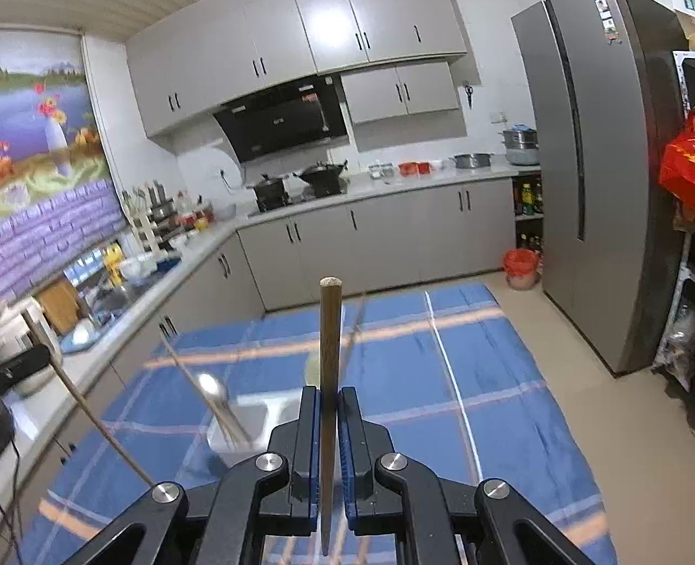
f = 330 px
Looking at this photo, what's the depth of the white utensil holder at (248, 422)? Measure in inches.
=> 14.9 in
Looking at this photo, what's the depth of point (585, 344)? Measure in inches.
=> 56.4 in
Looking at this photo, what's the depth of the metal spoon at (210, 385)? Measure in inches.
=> 15.0 in
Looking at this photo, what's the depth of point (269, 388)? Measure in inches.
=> 21.2 in
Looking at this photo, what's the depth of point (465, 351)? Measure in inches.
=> 20.3 in
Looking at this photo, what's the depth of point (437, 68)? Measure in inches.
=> 77.7 in
